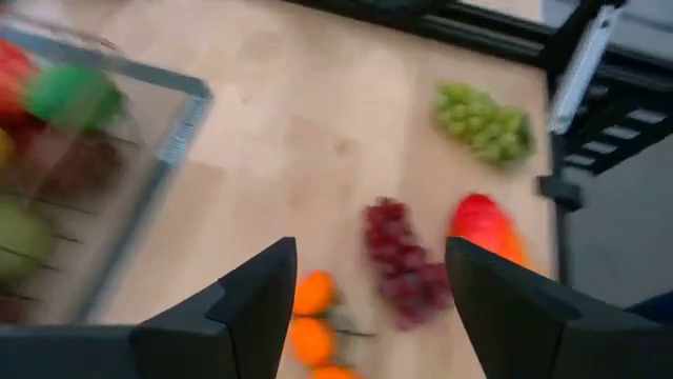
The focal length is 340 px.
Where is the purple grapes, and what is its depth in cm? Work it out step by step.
Location: (400, 262)
Opposite edges: (369, 207), (434, 317)
Apparent size = √((434 - 369)² + (317 - 207)²) = 128 px
Physical size ≈ 11.7 cm
Distance from the camera = focal length × physical size / apparent size = 340 × 11.7 / 128 = 31.1 cm
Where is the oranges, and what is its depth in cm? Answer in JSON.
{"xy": [313, 315], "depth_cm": 28.5}
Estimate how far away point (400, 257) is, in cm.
30.4
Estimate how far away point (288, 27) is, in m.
0.465
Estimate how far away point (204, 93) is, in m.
0.404
